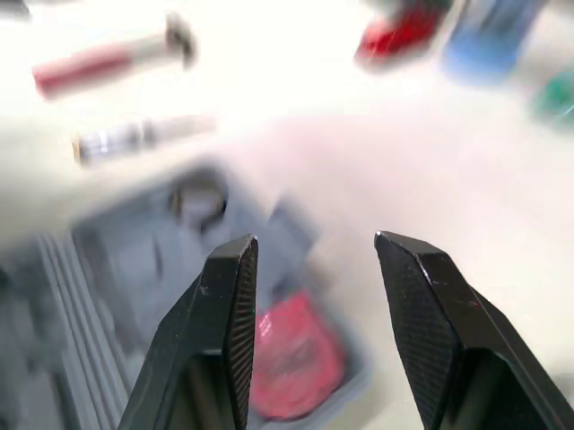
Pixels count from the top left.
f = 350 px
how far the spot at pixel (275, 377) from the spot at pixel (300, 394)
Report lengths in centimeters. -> 1.3
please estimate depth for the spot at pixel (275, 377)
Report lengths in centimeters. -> 15.7
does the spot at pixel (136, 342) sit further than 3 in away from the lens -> yes
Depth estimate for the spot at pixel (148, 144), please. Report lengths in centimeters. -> 27.7
